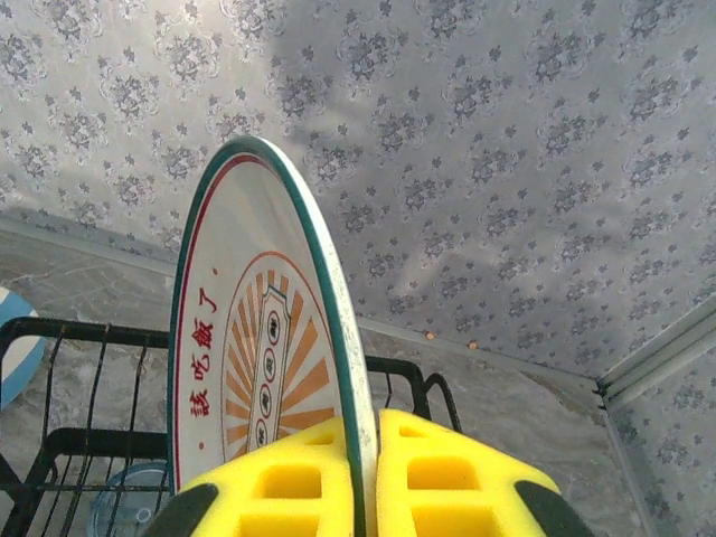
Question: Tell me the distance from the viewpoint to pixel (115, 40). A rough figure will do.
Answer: 44 cm

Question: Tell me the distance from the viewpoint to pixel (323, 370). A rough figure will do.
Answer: 12 cm

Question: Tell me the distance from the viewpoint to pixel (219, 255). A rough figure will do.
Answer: 20 cm

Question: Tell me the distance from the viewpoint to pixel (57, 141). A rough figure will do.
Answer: 52 cm

